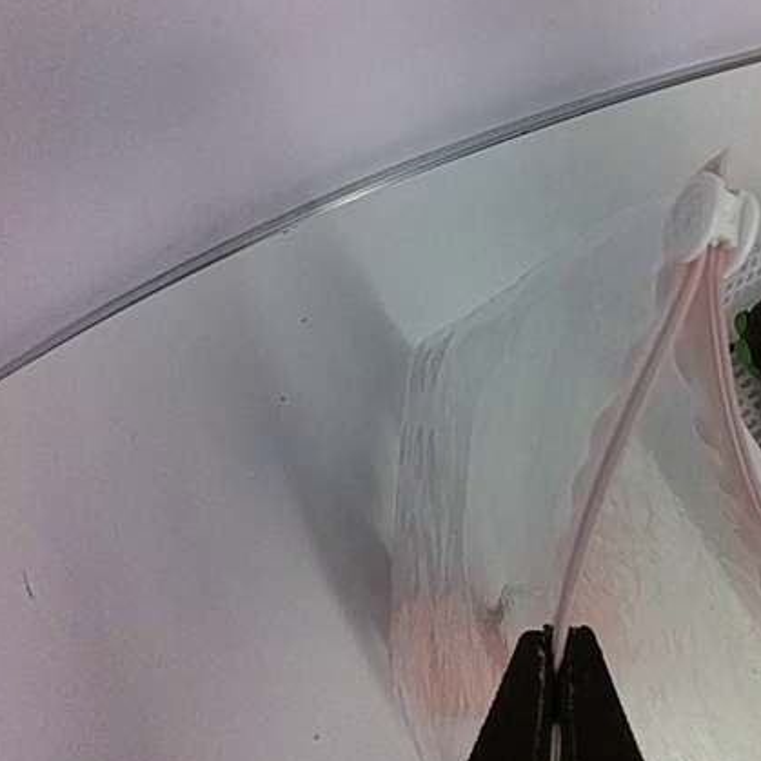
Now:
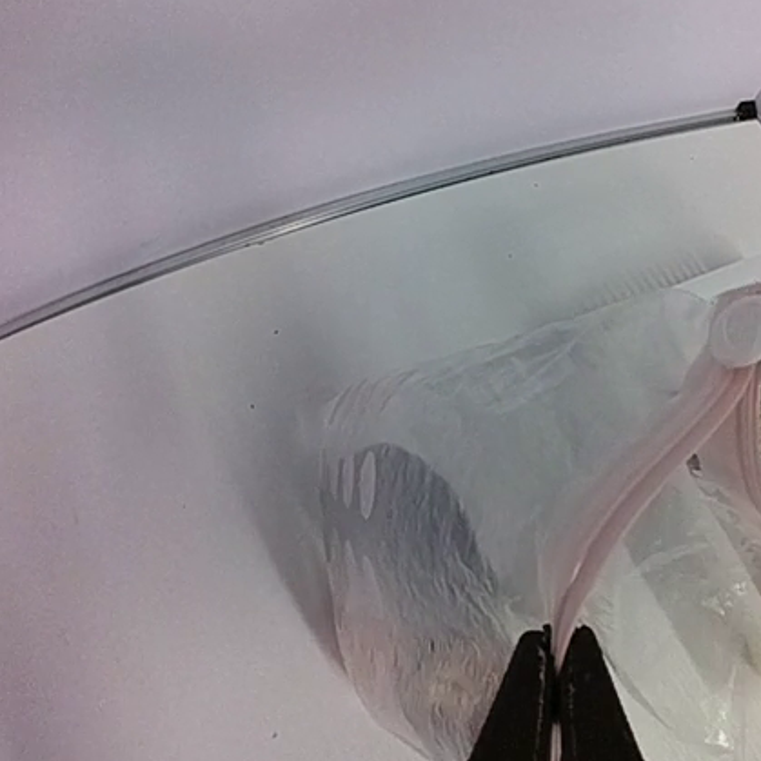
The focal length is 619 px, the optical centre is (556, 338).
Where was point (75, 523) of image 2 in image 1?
[115, 532]
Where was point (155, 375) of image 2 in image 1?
[186, 376]
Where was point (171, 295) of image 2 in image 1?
[199, 295]
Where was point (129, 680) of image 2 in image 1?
[173, 686]
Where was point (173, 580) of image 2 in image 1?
[211, 583]
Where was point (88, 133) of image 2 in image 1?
[89, 143]
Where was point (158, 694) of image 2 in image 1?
[201, 700]
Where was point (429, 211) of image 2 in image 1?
[458, 179]
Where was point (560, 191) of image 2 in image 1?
[597, 144]
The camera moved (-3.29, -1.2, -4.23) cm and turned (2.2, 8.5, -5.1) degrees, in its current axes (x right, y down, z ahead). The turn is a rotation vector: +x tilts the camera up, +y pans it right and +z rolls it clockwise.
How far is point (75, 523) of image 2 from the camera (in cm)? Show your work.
Match in image 1: (115, 532)
Lens distortion: too large to triangulate
Depth ≈ 34.5 cm
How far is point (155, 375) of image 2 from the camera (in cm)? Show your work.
Match in image 1: (186, 376)
Lens distortion: too large to triangulate
Depth ≈ 41.4 cm
